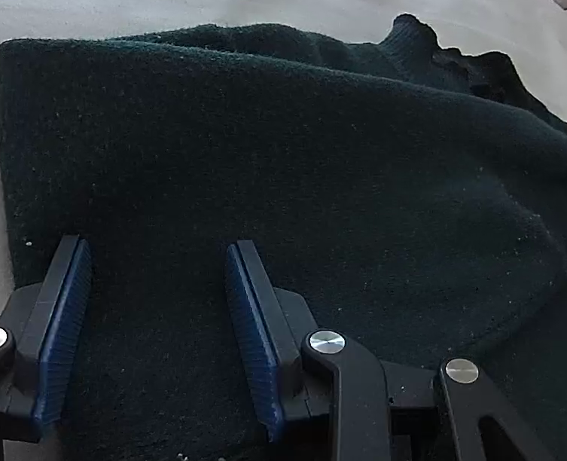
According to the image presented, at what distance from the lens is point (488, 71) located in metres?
0.30

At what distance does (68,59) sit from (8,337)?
0.323 ft

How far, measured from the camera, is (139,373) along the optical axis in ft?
0.35

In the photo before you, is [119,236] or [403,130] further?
[403,130]

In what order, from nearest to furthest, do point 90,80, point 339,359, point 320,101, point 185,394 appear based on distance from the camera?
point 339,359
point 185,394
point 90,80
point 320,101

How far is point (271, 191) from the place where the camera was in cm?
14.7

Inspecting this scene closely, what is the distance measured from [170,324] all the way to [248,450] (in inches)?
1.52

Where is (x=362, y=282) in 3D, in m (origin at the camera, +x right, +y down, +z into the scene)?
(0.026, 0.017, 0.151)

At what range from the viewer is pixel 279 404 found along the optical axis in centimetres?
7.6

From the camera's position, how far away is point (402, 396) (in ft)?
0.26

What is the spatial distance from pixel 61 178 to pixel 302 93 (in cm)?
8.7

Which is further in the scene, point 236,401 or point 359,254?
point 359,254

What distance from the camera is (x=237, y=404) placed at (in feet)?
0.36

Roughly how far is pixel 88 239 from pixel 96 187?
0.61 inches

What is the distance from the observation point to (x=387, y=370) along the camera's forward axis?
8.7 cm

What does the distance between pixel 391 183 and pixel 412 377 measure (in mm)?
101

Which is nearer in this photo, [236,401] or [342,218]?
[236,401]

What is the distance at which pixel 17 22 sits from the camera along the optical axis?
0.512ft

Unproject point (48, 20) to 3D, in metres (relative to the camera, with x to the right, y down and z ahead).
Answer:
(-0.098, -0.088, 0.166)

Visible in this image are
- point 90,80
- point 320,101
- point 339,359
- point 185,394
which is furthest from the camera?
point 320,101

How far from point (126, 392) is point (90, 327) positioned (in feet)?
0.06

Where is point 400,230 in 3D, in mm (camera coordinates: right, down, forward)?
(43, 1, 168)

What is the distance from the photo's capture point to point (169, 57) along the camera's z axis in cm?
14.3
